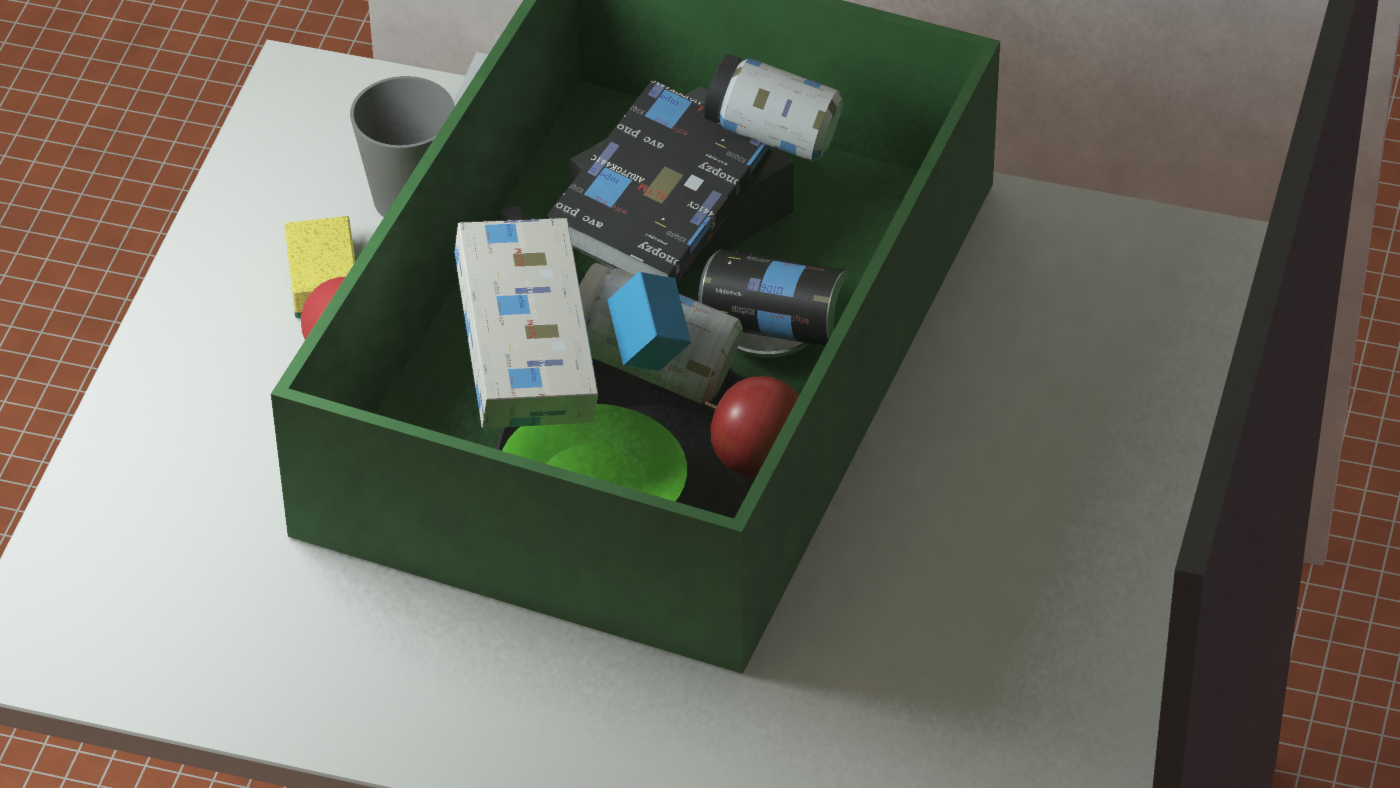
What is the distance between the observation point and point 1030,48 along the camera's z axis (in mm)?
4156

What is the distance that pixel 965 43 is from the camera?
3.753 meters

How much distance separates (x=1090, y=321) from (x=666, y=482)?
0.437m

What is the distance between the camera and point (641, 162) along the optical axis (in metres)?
3.741

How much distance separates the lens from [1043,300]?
3777 mm

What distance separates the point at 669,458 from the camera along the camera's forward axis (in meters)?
3.570

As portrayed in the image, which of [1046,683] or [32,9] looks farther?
[32,9]

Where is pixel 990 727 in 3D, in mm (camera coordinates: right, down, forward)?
(228, 262, 3455)

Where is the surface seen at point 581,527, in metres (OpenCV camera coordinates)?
(-0.093, 0.104, 3.441)

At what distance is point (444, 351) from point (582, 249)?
0.147 metres

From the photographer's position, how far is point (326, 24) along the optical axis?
5152mm

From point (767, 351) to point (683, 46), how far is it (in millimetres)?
339

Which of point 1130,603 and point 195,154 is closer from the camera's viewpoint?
point 1130,603

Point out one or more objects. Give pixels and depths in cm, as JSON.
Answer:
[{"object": "block", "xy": [649, 321], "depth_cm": 352.1}, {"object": "can", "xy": [777, 295], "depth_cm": 365.3}]

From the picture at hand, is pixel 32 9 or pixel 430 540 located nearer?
pixel 430 540

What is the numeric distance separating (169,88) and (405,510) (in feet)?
5.484

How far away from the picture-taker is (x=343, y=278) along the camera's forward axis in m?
3.706

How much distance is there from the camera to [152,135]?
5025 millimetres
